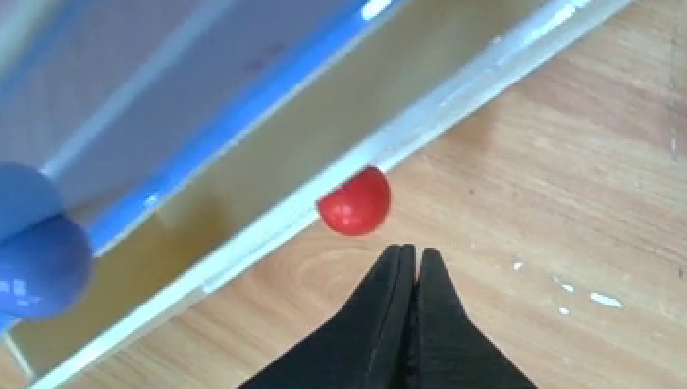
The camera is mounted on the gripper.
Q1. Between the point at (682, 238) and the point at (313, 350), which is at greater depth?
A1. The point at (682, 238).

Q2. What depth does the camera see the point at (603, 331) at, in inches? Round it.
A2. Roughly 9 inches.

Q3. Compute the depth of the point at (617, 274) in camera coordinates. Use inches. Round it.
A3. Roughly 9 inches.

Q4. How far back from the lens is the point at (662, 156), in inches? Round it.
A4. Roughly 8 inches.

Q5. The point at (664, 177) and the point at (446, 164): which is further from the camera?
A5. The point at (446, 164).

